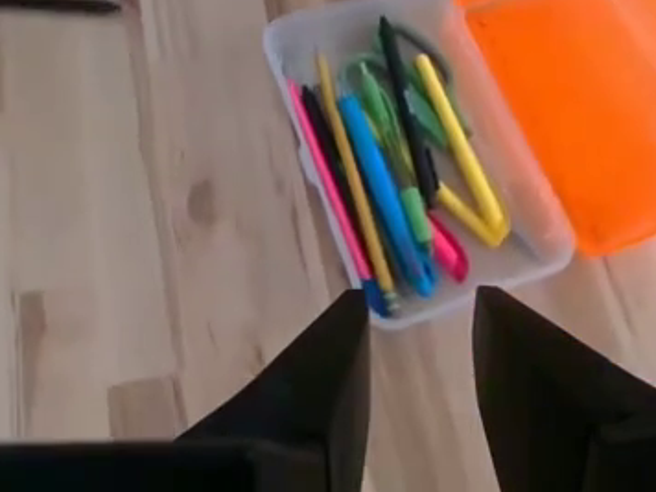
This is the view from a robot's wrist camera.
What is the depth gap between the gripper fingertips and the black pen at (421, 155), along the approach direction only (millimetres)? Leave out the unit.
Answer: 270
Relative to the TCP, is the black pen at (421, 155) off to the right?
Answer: yep
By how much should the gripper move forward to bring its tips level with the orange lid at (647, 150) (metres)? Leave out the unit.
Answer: 0.297
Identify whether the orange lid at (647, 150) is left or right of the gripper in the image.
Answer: right
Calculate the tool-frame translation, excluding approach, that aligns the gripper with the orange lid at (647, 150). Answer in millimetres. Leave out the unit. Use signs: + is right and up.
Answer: 182, -48
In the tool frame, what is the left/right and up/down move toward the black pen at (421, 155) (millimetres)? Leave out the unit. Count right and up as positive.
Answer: 25, -45
